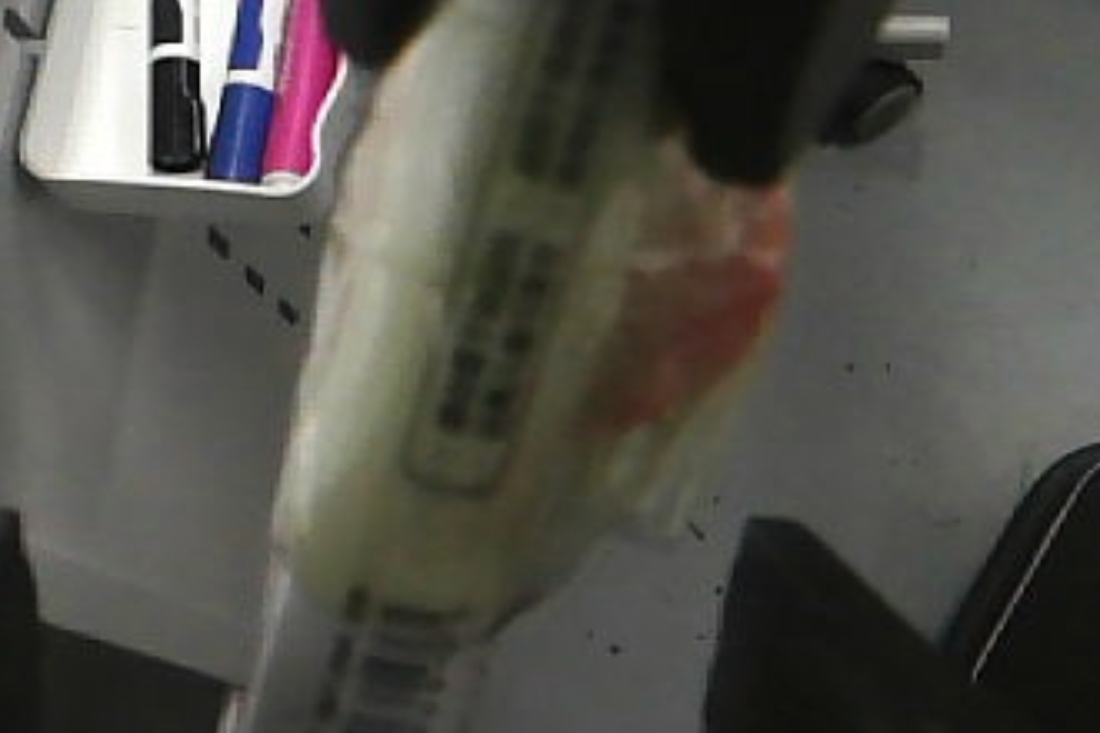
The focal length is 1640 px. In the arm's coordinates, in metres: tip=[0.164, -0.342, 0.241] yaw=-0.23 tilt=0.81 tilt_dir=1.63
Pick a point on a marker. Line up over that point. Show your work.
Marker: pixel (178, 54)
Spot straight below the gripper: (370, 630)
Gap right in the image ≈ -0.128 m
Gap up in the image ≈ 0.194 m
Image right, in the arm's axes = (cos(yaw), sin(yaw)) = (cos(-0.23), sin(-0.23)) = (0.974, -0.228)
Image up, in the arm's axes = (-sin(yaw), cos(yaw)) = (0.228, 0.974)
Move = gap right · image right + gap up · image up = -0.128 · (0.974, -0.228) + 0.194 · (0.228, 0.974) = (-0.080, 0.218) m
New position = tip + move = (0.164, -0.342) + (-0.080, 0.218) = (0.084, -0.124) m
Distance to move = √((-0.080)² + 0.218²) = 0.232 m
Lined up to begin with (within 0.02 m)? 0.232 ≥ 0.02, so no
